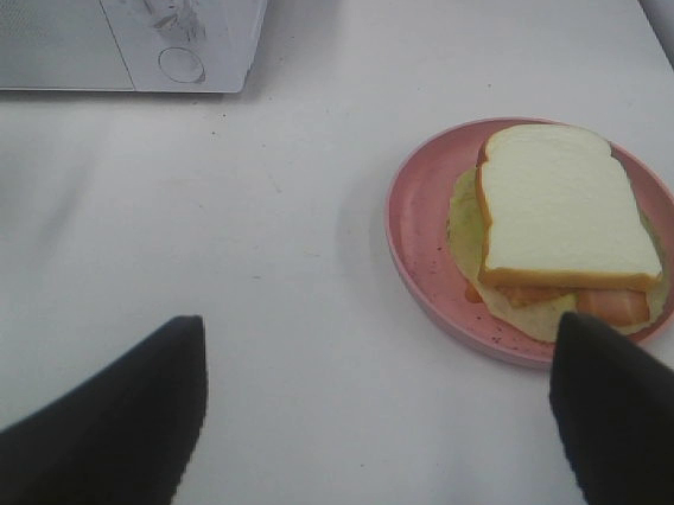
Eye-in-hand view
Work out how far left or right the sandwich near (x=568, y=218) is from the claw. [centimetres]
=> Around 12.8cm to the right.
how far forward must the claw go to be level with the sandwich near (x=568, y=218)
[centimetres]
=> Around 25.2cm to go.
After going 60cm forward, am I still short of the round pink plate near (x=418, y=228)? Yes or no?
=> No.
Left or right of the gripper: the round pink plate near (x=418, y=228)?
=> My answer: right.
